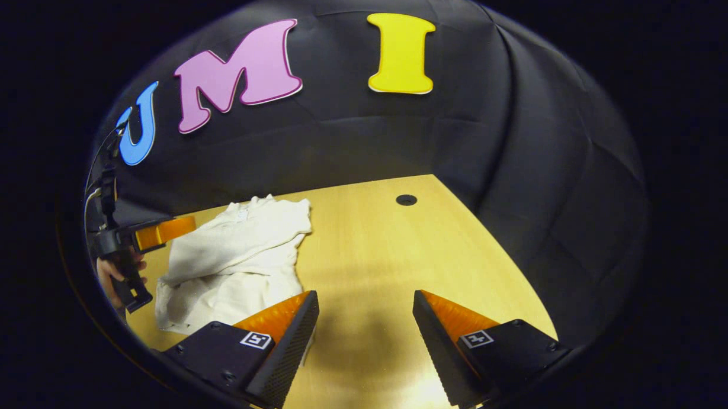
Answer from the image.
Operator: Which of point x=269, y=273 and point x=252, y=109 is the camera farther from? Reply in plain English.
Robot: Between point x=269, y=273 and point x=252, y=109, the more distant from the lens is point x=252, y=109.
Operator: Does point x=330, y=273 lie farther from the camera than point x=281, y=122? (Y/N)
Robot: N
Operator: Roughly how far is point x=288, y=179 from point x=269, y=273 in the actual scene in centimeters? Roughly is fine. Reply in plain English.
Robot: Taking depth into account, point x=288, y=179 and point x=269, y=273 are 34 cm apart.
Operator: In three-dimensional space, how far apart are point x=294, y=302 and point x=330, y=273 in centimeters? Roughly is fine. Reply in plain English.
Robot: The distance separating point x=294, y=302 and point x=330, y=273 is roughly 19 cm.
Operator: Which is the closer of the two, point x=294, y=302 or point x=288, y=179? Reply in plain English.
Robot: Of point x=294, y=302 and point x=288, y=179, nearest the camera position is point x=294, y=302.
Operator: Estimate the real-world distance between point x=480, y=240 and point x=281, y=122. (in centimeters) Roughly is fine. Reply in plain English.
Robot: Point x=480, y=240 and point x=281, y=122 are 54 cm apart.
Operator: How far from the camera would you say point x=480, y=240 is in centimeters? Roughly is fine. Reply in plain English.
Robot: Measured from the camera, point x=480, y=240 is 32 cm away.
